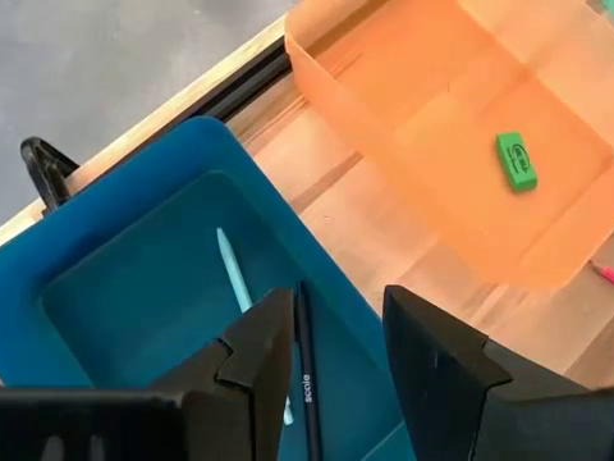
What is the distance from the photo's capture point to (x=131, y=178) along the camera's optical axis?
0.268 metres

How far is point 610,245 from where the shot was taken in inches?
13.03

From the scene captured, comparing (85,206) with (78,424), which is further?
(85,206)

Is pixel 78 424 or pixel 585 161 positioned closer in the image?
pixel 78 424

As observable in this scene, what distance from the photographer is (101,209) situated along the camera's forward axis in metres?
0.273

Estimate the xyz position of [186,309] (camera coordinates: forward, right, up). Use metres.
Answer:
(0.302, -0.088, -0.057)

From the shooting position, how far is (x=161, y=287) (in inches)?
11.97

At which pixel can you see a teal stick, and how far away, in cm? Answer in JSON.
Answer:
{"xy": [236, 277], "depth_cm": 30.3}

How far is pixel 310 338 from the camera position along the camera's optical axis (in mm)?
299

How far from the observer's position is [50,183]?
0.931 feet

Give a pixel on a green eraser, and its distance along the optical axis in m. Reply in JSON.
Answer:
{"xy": [514, 163], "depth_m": 0.334}

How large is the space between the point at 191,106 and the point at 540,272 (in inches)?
11.61

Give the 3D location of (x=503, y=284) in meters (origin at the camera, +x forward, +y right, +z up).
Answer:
(0.319, 0.152, -0.042)

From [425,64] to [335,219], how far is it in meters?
0.160

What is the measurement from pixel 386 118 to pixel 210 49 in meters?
1.127

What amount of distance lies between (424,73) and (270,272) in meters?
0.214

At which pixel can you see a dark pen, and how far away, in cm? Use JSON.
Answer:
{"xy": [305, 372], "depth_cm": 29.2}

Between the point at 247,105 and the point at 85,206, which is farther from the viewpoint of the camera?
the point at 247,105

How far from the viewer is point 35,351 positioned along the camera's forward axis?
267mm

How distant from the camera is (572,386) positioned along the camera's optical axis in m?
0.061
